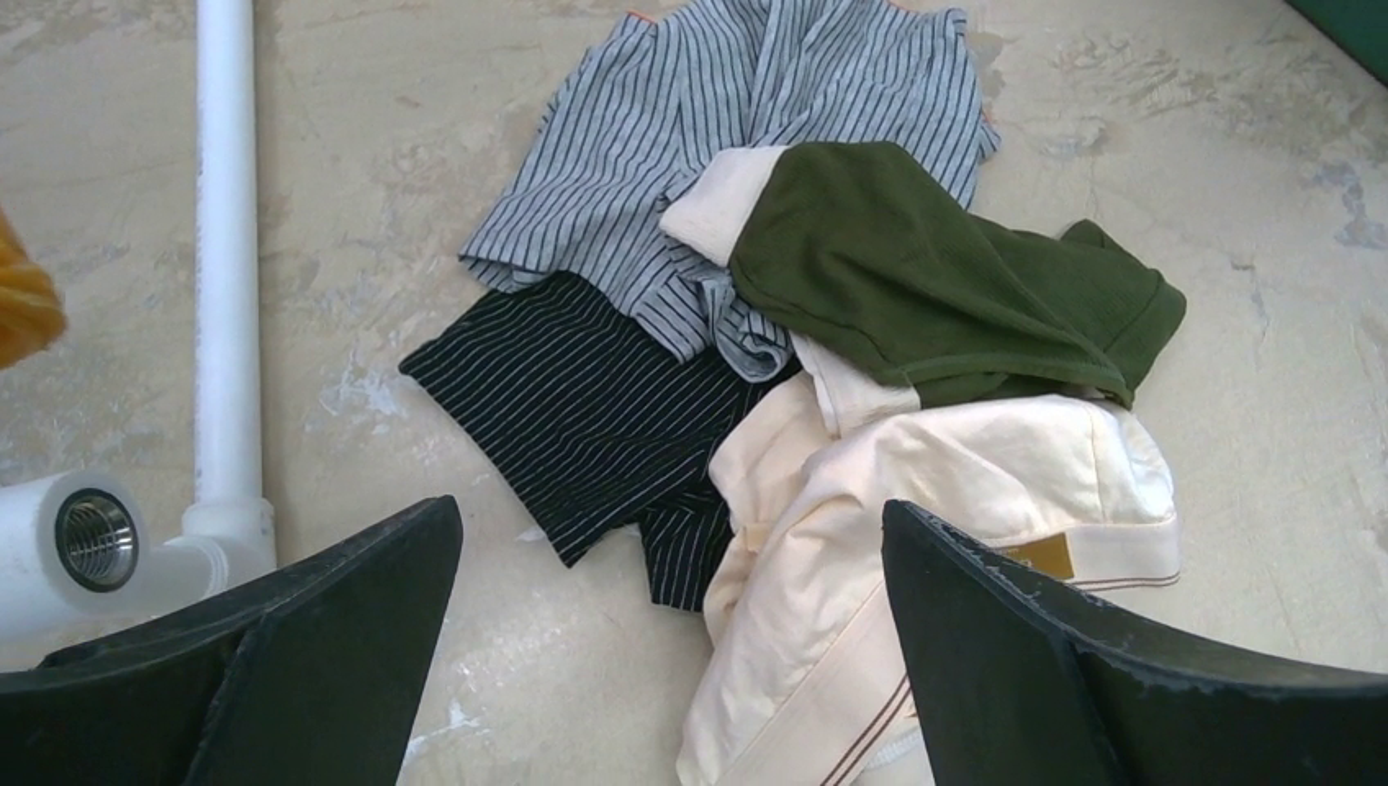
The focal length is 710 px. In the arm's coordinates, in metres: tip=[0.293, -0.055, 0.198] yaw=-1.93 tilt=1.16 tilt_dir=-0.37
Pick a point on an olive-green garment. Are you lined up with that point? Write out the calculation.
Olive-green garment: at (976, 310)
Spot straight below the gripper: (677, 574)
Error right in the image ≈ 0.122 m
Error up in the image ≈ 0.101 m
Image right, in the arm's axes = (cos(yaw), sin(yaw)) = (cos(-1.93), sin(-1.93)) = (-0.352, -0.936)
Image up, in the arm's axes = (-sin(yaw), cos(yaw)) = (0.936, -0.352)
Move = error right × image right + error up × image up = 0.122 × (-0.352, -0.936) + 0.101 × (0.936, -0.352) = (0.052, -0.150) m
New position = tip + move = (0.293, -0.055) + (0.052, -0.150) = (0.345, -0.205) m
Length of the move = √(0.052² + (-0.150)²) = 0.159 m
Lined up (within 0.02 m)? 0.159 ≥ 0.02, so no
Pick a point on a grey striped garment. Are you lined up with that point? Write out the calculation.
Grey striped garment: at (748, 72)
Spot straight below the gripper: (677, 574)
Error right in the image ≈ 0.036 m
Error up in the image ≈ 0.260 m
Image right, in the arm's axes = (cos(yaw), sin(yaw)) = (cos(-1.93), sin(-1.93)) = (-0.352, -0.936)
Image up, in the arm's axes = (-sin(yaw), cos(yaw)) = (0.936, -0.352)
Move = error right × image right + error up × image up = 0.036 × (-0.352, -0.936) + 0.260 × (0.936, -0.352) = (0.231, -0.125) m
New position = tip + move = (0.293, -0.055) + (0.231, -0.125) = (0.524, -0.180) m
Length of the move = √(0.231² + (-0.125)²) = 0.263 m
Lined up (within 0.02 m)? 0.263 ≥ 0.02, so no
